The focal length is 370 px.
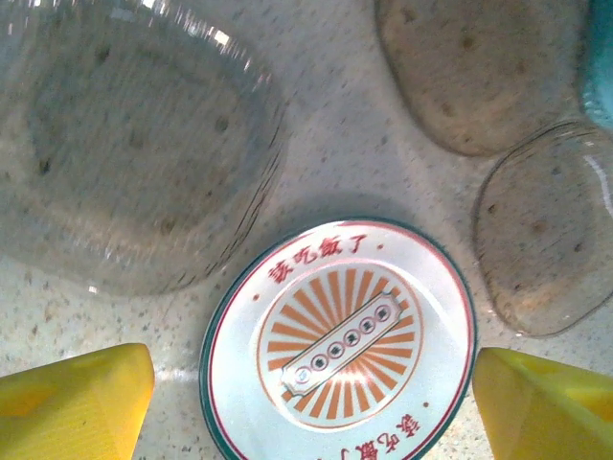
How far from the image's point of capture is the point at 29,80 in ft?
0.578

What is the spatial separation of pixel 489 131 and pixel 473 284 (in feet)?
0.350

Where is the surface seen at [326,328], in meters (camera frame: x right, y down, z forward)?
(0.012, 0.063, 0.237)

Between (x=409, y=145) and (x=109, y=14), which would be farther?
(x=409, y=145)

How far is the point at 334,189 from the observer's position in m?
0.227

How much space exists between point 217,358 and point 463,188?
0.191m

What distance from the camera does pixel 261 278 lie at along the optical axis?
0.683 ft

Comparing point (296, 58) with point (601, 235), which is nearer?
point (296, 58)

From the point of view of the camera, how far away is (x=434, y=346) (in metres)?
0.260

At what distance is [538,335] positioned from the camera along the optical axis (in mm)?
290

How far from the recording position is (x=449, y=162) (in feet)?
0.810

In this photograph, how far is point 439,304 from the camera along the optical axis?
0.823ft

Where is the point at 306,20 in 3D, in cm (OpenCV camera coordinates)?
(0.0, -11.8, 20.9)

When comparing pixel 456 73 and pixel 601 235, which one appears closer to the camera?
pixel 456 73

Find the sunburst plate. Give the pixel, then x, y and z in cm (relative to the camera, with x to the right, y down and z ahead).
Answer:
[340,340], at (2.2, 7.2, 24.1)

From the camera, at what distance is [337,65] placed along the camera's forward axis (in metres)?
0.217

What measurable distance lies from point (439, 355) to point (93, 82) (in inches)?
10.52

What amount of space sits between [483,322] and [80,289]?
26.4 cm
